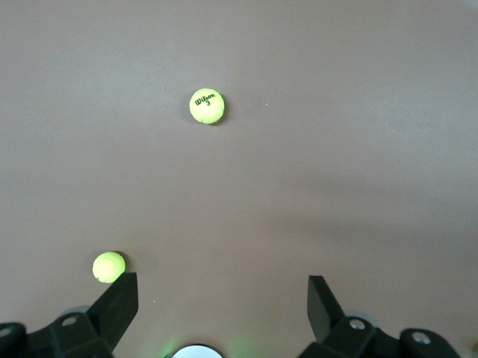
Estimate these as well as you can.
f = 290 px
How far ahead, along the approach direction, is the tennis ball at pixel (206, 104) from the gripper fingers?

It's 409 millimetres.

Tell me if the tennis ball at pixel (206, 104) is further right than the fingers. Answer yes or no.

No.

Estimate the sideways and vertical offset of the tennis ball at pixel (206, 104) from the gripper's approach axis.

It's 57 millimetres left and 178 millimetres up.

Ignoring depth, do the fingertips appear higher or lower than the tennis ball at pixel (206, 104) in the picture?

In the picture, the fingertips appear lower than the tennis ball at pixel (206, 104).

